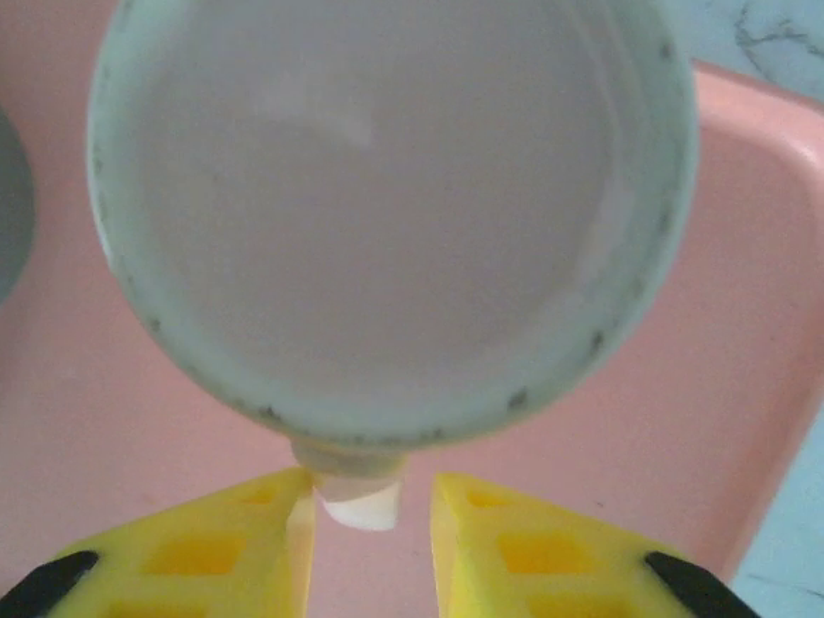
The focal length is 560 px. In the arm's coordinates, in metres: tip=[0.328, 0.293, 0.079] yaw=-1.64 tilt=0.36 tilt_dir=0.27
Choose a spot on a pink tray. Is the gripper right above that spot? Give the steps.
Pink tray: pixel (753, 292)
Where the gripper would land: (374, 497)
Offset right in the image ≈ 0.090 m
Offset up in the image ≈ 0.029 m
Image right, in the arm's axes = (cos(yaw), sin(yaw)) = (cos(-1.64), sin(-1.64)) = (-0.069, -0.998)
Image up, in the arm's axes = (-sin(yaw), cos(yaw)) = (0.998, -0.069)
Move = offset right · image right + offset up · image up = 0.090 · (-0.069, -0.998) + 0.029 · (0.998, -0.069) = (0.023, -0.092) m
Target = tip + move = (0.328, 0.293) + (0.023, -0.092) = (0.351, 0.201) m
Distance to move = √(0.023² + (-0.092)²) = 0.095 m
Lined up (within 0.02 m)? 0.095 ≥ 0.02, so no
